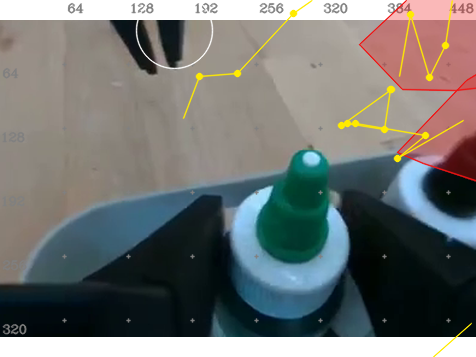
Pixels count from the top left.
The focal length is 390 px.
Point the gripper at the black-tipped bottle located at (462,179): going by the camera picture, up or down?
up
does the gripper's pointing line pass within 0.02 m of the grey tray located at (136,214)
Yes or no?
no
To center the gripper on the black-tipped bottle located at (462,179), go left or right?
right
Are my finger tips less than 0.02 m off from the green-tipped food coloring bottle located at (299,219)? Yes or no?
no
